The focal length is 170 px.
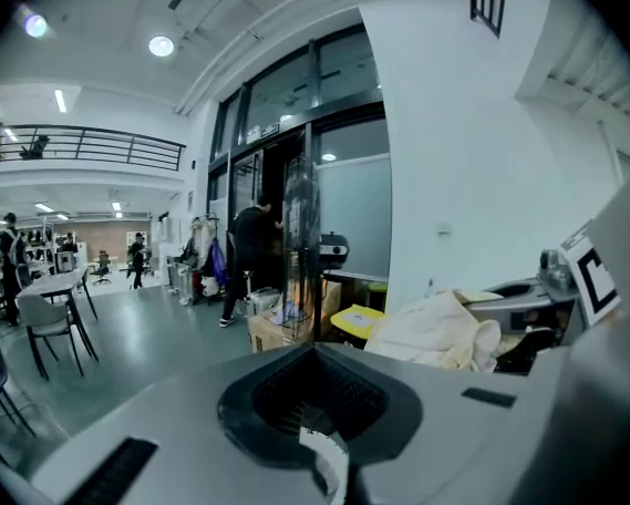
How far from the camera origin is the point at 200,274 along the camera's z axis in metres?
2.42

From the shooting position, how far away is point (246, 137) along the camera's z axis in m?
2.44

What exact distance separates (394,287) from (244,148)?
9.244 ft

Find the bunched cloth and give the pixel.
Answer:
(436, 331)

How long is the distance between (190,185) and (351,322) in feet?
13.03

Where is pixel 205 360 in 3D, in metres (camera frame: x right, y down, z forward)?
(-0.980, 0.967, 1.158)

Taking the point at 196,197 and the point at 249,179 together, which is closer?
the point at 249,179

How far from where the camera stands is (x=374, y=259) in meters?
1.56

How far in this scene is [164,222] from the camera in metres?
3.22

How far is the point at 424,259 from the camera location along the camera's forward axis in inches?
41.56

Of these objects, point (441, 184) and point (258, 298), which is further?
point (258, 298)

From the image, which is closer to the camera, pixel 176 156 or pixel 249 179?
pixel 249 179

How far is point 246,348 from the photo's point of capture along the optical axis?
1420 millimetres

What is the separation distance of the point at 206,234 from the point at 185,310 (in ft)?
4.04

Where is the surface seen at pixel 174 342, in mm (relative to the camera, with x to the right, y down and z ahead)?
(-1481, 945, 1289)

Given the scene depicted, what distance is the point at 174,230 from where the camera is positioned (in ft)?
11.29

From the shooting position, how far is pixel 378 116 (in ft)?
4.70

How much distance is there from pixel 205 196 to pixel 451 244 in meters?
3.97
